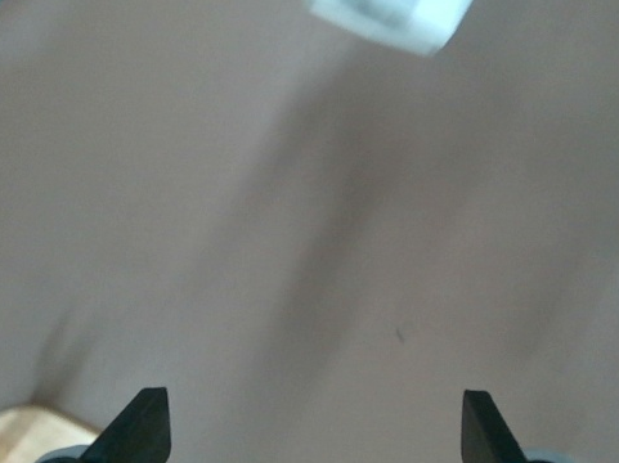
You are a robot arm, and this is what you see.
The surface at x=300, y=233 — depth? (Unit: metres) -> Looks like 0.642 m.
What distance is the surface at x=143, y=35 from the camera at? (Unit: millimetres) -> The depth is 643 mm.
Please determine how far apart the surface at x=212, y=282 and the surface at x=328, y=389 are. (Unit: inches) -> Around 7.9 in.
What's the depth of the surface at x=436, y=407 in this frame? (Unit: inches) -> I'd estimate 25.2 in.
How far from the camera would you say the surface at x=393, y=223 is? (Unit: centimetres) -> Roughly 64.7 cm.
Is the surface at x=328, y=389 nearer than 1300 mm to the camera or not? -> yes
